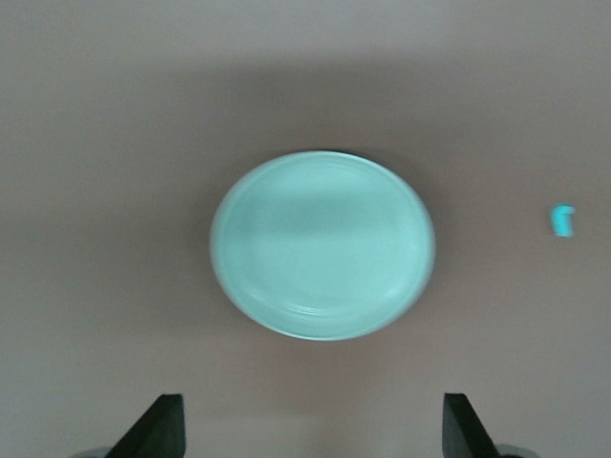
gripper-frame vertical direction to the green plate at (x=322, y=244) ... up
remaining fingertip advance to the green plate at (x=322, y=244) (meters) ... 0.268
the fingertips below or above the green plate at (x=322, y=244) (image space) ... below
